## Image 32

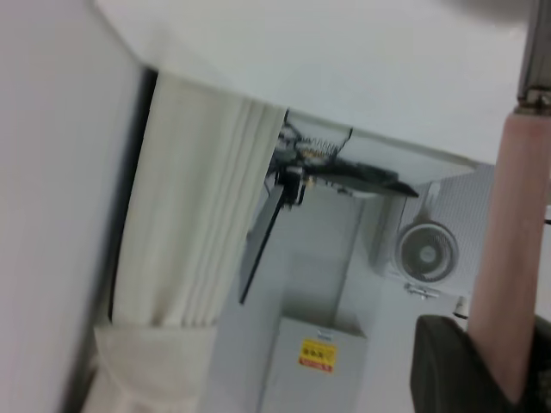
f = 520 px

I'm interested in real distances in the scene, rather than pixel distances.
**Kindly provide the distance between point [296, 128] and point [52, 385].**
75.0 centimetres.

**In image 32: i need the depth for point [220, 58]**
54.8 centimetres.

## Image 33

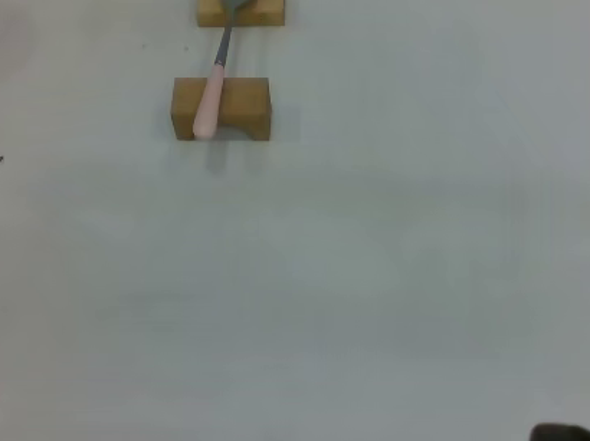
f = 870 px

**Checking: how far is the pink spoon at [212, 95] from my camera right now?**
54.1 centimetres.

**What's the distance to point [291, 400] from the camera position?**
47.9 centimetres.

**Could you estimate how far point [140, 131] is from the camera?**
57.5 centimetres.

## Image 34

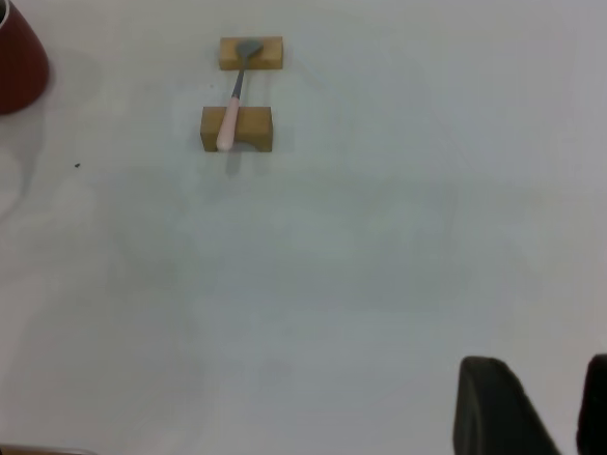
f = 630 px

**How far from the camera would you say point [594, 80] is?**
60.2 centimetres.

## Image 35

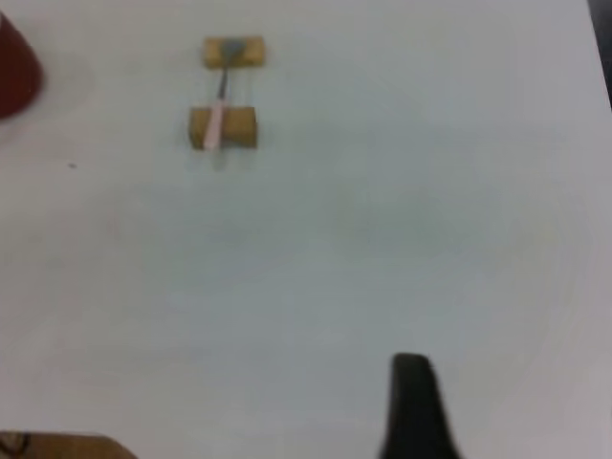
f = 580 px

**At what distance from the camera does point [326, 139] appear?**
56.1 centimetres.

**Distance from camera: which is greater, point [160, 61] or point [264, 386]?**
Point [160, 61].

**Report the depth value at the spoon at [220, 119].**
52.9 centimetres.

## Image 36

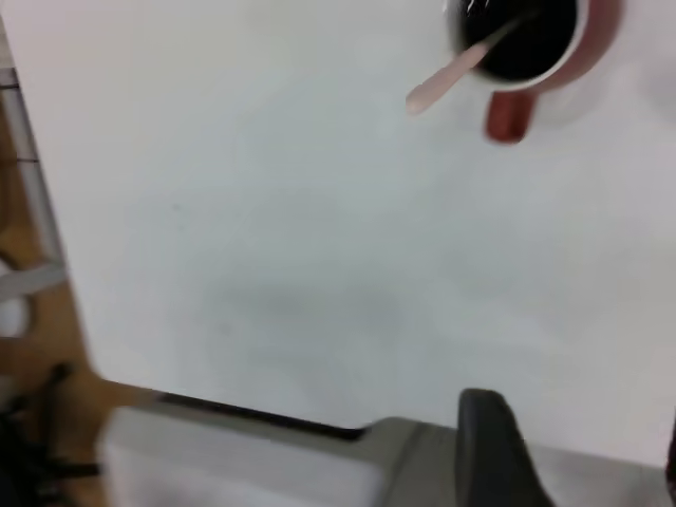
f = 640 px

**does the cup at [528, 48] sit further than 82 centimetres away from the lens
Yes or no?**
No.

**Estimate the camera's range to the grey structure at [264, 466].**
67.7 centimetres.

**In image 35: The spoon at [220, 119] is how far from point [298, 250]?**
13.9 centimetres.

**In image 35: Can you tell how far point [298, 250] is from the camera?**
51.5 centimetres.

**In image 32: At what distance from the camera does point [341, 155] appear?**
139.8 centimetres.

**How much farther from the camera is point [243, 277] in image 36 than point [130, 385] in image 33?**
17.3 centimetres.

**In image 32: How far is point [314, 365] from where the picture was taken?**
283.9 centimetres.

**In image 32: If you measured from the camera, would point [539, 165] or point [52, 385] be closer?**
Point [539, 165].

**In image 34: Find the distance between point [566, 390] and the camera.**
46.2 centimetres.

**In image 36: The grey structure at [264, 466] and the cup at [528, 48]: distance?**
47.9 centimetres.

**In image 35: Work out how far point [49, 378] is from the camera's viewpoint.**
47.4 centimetres.

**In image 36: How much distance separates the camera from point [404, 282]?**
55.9 centimetres.

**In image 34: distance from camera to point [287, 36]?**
63.4 centimetres.

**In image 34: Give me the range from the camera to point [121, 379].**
46.8 centimetres.

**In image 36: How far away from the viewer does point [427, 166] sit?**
51.5 centimetres.

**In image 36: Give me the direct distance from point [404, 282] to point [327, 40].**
21.2 centimetres.

